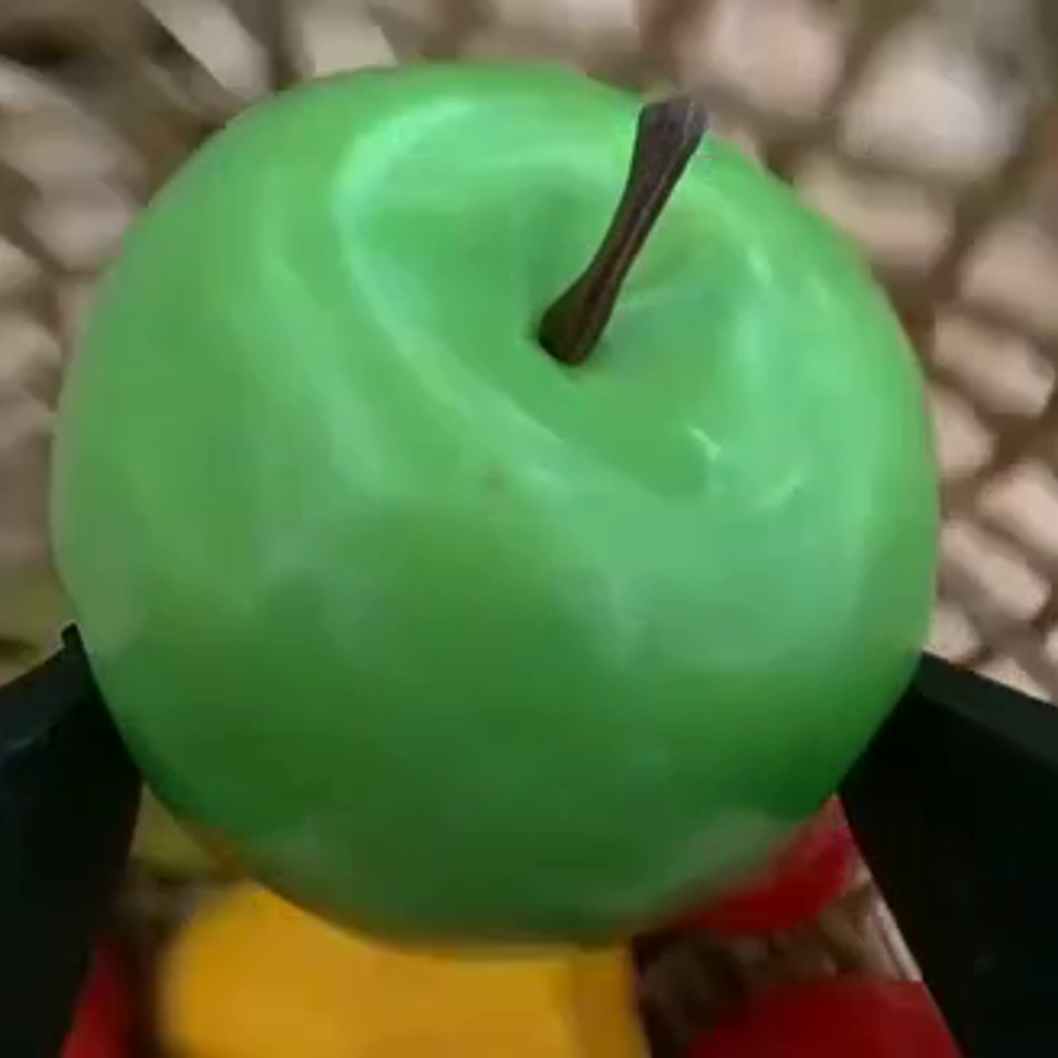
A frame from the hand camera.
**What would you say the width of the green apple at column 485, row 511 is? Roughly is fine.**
Maybe 7 cm.

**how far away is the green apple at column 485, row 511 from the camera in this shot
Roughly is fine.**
The camera is 7 cm from the green apple at column 485, row 511.

